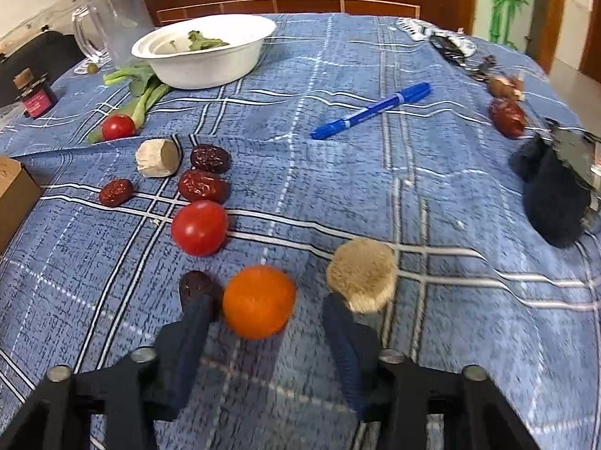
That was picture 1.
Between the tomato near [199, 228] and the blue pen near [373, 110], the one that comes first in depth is the tomato.
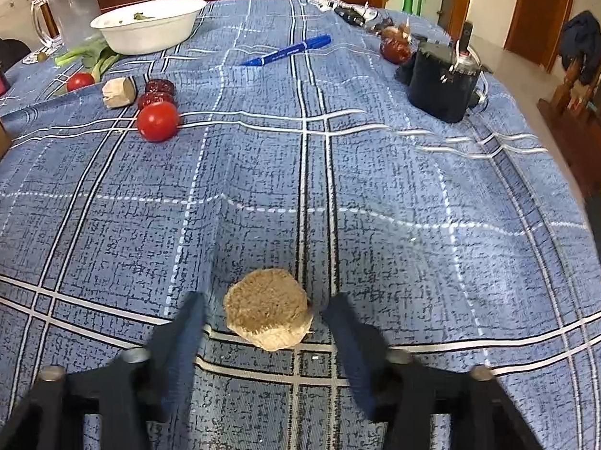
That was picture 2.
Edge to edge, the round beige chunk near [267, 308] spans 1.3 inches.
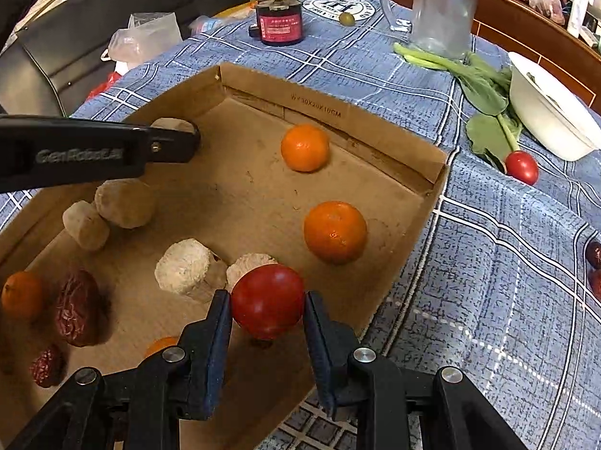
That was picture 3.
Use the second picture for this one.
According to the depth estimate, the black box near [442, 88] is 7.1 inches from the camera.
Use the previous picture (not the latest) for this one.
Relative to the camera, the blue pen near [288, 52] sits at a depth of 10.8 inches.
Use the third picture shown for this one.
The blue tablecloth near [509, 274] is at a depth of 5.5 inches.
